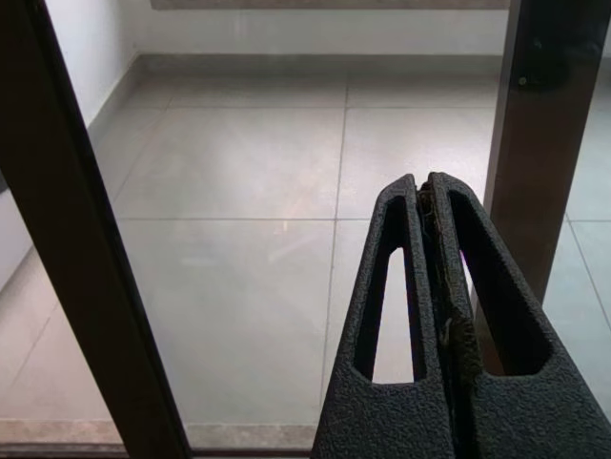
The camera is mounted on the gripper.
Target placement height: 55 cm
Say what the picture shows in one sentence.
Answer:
A black two-fingered gripper points toward a dark-framed glass panel, with a tiled floor and white walls behind it.
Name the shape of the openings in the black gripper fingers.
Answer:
Long and tapered, narrower at the top
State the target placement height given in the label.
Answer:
The target placement height is 55 cm.
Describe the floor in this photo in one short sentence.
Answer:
The floor is covered in large, pale grey tiles with thin grout lines.
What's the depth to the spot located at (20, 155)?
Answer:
About 62.6 cm.
